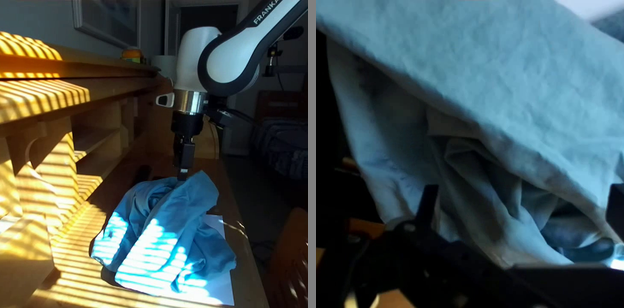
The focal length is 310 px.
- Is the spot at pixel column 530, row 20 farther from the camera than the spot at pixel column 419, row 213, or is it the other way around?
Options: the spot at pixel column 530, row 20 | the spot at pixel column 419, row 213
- the spot at pixel column 530, row 20
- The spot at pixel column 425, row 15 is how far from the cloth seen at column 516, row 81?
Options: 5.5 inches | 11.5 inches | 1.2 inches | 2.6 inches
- 2.6 inches
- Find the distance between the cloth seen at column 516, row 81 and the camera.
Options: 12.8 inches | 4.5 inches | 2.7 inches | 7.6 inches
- 7.6 inches
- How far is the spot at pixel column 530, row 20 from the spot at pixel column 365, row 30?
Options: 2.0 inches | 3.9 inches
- 3.9 inches
